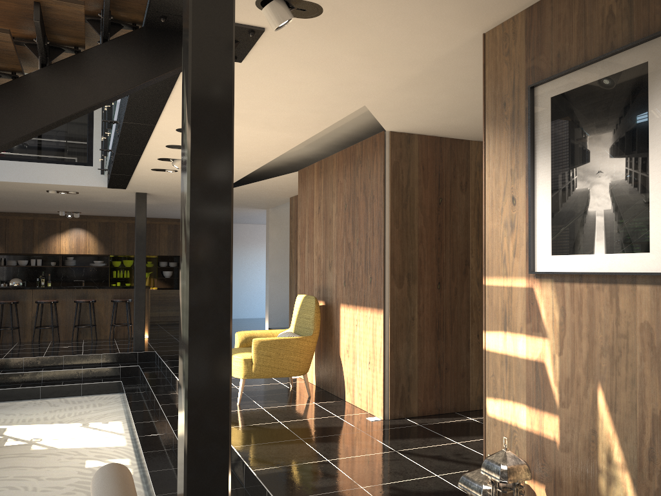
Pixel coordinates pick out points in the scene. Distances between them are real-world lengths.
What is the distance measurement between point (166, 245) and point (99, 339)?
3892 mm

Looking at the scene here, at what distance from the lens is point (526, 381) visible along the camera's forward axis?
281 cm

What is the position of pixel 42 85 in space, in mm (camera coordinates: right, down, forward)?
(-1435, -847, 2850)

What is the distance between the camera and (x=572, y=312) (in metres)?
2.55

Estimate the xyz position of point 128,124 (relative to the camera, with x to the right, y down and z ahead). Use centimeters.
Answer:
(-181, -117, 513)

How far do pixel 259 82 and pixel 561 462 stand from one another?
3.00m

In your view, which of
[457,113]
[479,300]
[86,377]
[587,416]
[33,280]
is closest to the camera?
[587,416]

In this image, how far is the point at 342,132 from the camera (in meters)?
6.74

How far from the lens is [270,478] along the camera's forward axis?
12.5 ft

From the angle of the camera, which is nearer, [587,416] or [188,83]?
[188,83]

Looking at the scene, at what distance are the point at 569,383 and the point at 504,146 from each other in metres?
1.22

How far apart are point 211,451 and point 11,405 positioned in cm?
726

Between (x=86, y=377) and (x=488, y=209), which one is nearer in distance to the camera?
(x=488, y=209)

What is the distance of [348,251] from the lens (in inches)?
238

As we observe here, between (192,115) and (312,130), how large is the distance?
325 cm

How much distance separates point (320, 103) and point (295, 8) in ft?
5.41

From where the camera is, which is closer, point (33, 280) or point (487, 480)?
point (487, 480)

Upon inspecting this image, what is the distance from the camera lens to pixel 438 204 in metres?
5.56

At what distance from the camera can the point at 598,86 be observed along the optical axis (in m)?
2.41

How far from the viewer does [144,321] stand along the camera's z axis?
975 centimetres

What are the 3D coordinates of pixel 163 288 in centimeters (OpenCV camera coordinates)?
(-448, 87, 1537)

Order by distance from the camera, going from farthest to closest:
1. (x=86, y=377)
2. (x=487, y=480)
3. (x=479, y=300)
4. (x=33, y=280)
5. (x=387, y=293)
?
(x=33, y=280), (x=86, y=377), (x=479, y=300), (x=387, y=293), (x=487, y=480)

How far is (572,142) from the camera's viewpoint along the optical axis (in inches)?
99.6
